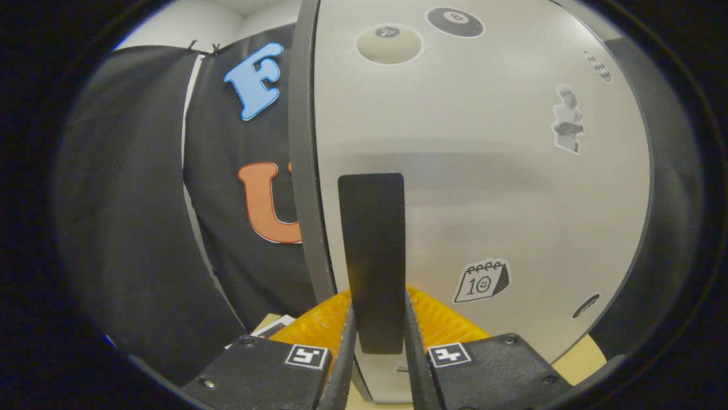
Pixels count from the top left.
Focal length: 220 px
In this picture, how far from the camera is the calendar sticker at [481, 281]?
A. 22.7 centimetres
B. 13.8 centimetres
B
How far away from the viewer does the shoe cabinet door at [475, 160] sit?
A. 6.9 centimetres
B. 12.0 centimetres
B
So how far away from us is pixel [271, 244] in this picture?
A. 95.0 centimetres
B. 65.8 centimetres
B
